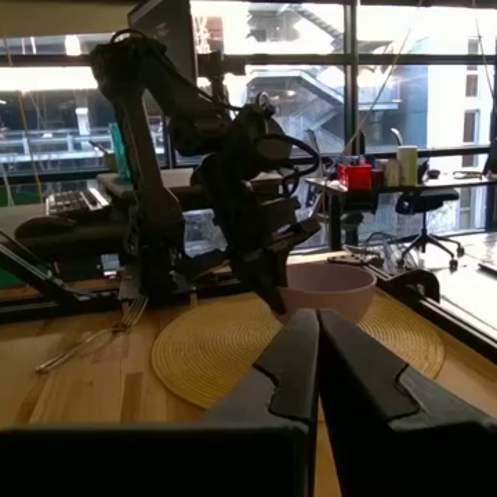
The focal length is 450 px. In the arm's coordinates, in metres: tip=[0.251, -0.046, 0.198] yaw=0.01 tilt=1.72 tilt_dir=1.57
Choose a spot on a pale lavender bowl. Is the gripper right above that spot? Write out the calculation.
Pale lavender bowl: at (345, 296)
Spot straight below the gripper: below the image
Error right in the image ~ 0.060 m
Error up in the image ~ 0.399 m
Image right, in the arm's axes = (cos(yaw), sin(yaw)) = (cos(0.01), sin(0.01)) = (1.000, 0.010)
Image up, in the arm's axes = (-sin(yaw), cos(yaw)) = (-0.010, 1.000)
Move = error right * image right + error up * image up = 0.060 * (1.000, 0.010) + 0.399 * (-0.010, 1.000) = (0.056, 0.400) m
Target = tip + move = (0.251, -0.046) + (0.056, 0.400) = (0.307, 0.354) m
Distance to move = sqrt(0.056**2 + 0.400**2) = 0.404 m
Lined up (within 0.02 m)? 0.404 >= 0.02, so no
